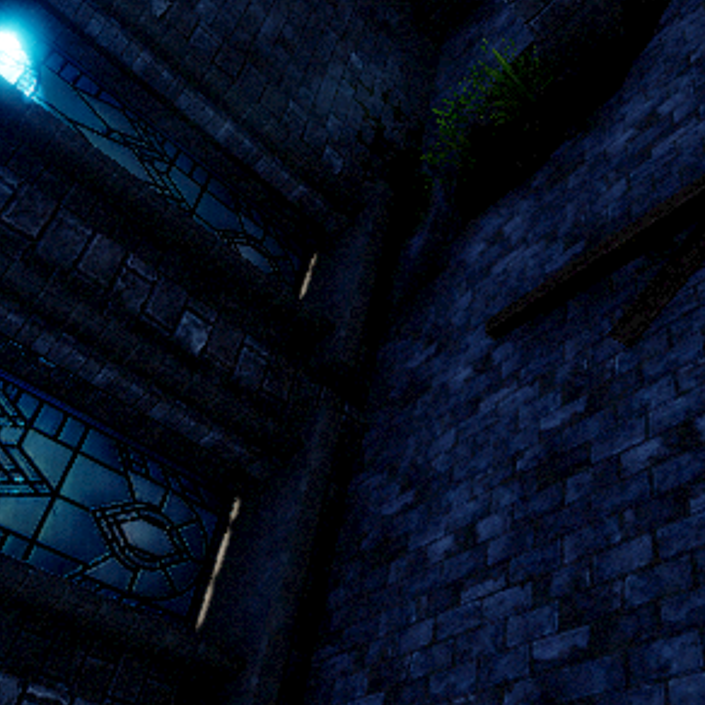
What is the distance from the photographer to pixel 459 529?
4661 mm

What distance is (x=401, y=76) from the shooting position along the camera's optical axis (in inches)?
406

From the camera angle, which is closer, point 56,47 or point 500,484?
point 500,484

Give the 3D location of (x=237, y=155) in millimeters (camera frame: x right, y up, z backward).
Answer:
(-953, 1671, -7617)

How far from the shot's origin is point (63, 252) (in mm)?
5592

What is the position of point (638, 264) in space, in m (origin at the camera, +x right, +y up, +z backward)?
(1.80, 0.53, -4.80)

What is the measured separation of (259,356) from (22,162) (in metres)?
1.96

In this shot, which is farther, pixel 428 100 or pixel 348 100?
pixel 428 100

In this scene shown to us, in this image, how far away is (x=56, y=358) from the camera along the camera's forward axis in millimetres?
5303

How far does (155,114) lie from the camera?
7487mm

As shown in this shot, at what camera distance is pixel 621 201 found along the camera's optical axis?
5.40 meters

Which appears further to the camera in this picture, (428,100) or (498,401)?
(428,100)

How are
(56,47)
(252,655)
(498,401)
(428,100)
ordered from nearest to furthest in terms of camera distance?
(252,655), (498,401), (56,47), (428,100)

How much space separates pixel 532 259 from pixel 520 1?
2222 millimetres

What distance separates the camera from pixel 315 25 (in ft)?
31.0

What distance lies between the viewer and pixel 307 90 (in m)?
8.70

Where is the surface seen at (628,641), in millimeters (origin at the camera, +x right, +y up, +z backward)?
(1234, -1283, -3147)

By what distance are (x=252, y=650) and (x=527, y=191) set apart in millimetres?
4327

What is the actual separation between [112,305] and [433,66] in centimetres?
695

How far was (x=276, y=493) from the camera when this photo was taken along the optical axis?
559cm

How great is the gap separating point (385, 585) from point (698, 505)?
233 centimetres

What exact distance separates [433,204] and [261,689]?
15.9ft

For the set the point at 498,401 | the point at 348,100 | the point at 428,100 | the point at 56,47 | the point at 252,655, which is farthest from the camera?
the point at 428,100
